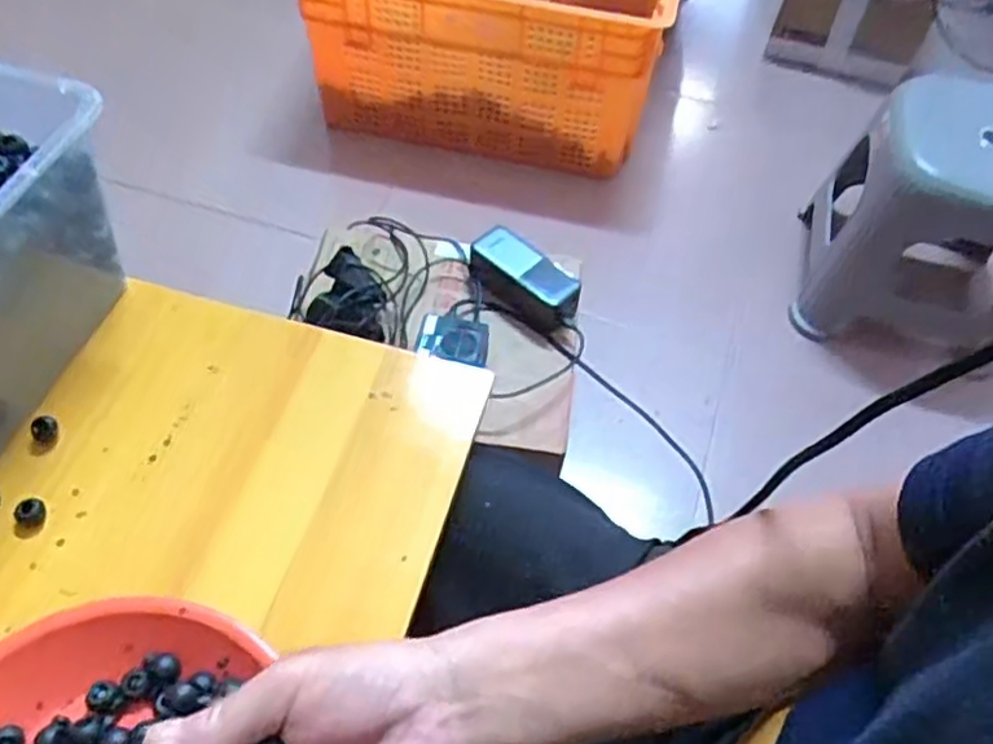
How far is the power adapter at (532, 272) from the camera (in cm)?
88.2
